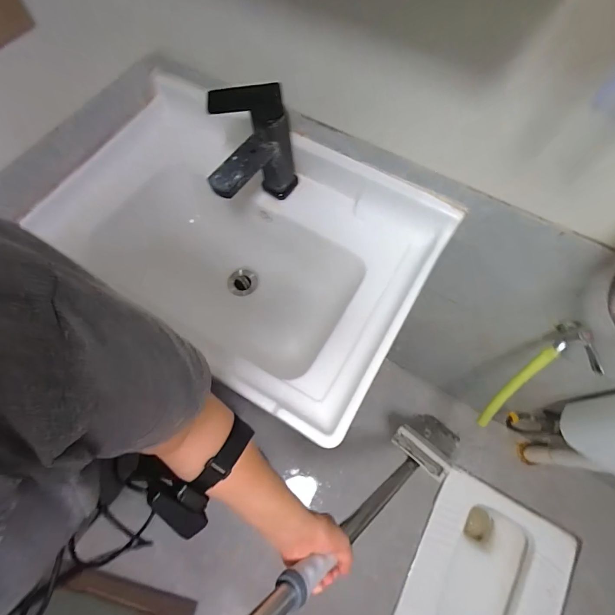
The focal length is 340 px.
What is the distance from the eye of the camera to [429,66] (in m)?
0.40

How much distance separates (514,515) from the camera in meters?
1.11

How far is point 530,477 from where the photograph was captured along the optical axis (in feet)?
3.72

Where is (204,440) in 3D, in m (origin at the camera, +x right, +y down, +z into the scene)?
(-0.107, 0.139, 0.359)

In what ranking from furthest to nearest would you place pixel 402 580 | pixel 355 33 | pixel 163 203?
pixel 402 580 > pixel 163 203 > pixel 355 33

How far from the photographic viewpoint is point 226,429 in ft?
1.23

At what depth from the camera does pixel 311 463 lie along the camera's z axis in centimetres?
122.9

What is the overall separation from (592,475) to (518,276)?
961 millimetres

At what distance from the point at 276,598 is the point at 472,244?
56.0cm

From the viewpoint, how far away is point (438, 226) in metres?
0.54

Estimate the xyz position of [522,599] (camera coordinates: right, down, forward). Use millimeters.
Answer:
(647, 878, 1032)

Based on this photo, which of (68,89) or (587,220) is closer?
(587,220)

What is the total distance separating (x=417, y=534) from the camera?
3.594ft

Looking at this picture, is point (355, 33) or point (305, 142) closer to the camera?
point (355, 33)

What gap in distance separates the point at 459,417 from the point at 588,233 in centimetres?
85.3

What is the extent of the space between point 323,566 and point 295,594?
5.3cm

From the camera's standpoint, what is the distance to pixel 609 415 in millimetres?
708

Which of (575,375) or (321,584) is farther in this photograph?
(575,375)

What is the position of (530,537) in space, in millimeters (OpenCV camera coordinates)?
(707, 729, 1088)

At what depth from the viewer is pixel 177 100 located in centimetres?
64.0

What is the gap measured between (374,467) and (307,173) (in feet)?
3.24

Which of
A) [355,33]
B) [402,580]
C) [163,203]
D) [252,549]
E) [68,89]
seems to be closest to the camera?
[355,33]

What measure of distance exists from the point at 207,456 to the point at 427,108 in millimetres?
498
